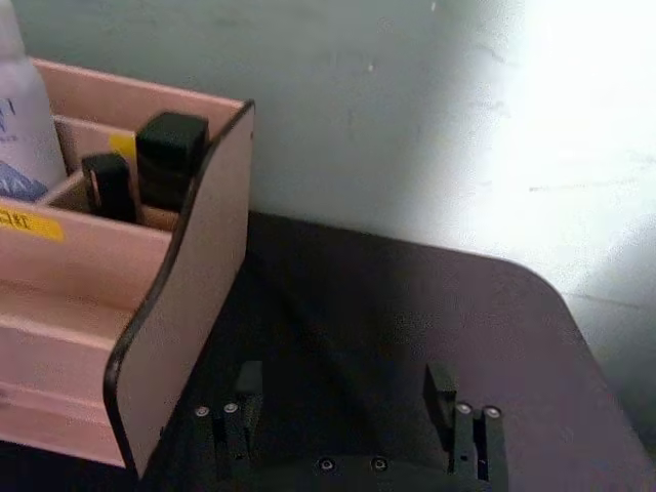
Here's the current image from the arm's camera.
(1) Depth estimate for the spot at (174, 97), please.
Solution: Approximately 10.6 inches.
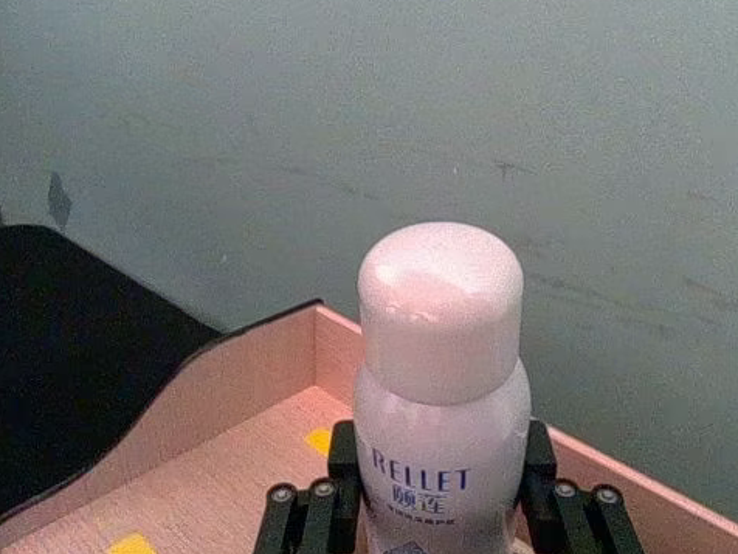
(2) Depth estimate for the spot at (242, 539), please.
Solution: Approximately 10.8 inches.
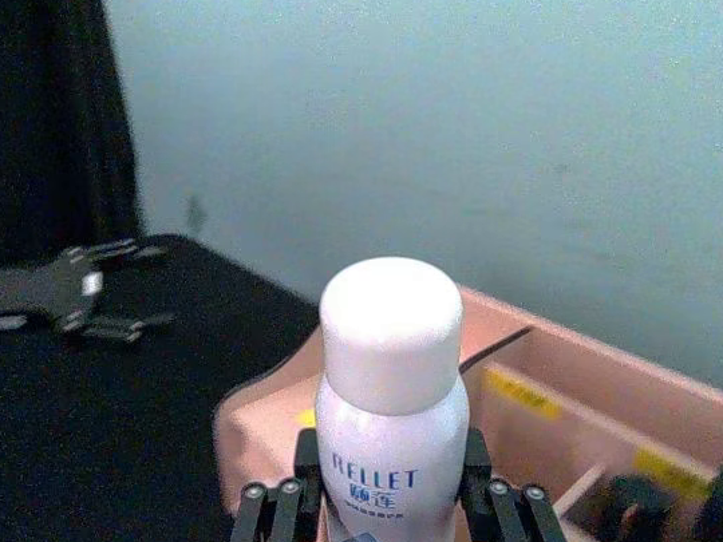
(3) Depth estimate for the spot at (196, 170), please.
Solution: Approximately 32.7 inches.
